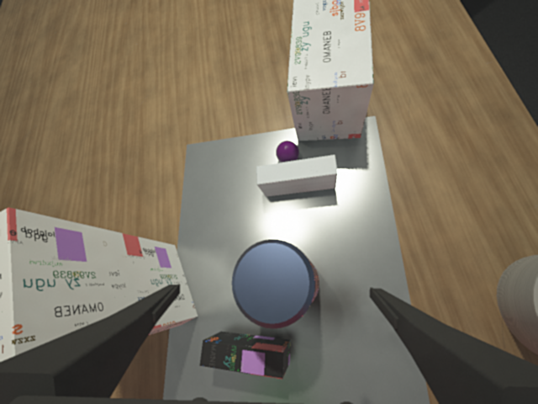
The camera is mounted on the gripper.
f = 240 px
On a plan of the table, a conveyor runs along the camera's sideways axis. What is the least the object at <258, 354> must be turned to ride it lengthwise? 4 degrees
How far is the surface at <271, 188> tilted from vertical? 0 degrees
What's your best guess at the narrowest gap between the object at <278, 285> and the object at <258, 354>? 31mm
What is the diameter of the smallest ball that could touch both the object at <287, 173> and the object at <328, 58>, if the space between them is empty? 49mm
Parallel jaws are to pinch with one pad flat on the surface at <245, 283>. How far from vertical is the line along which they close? 0 degrees
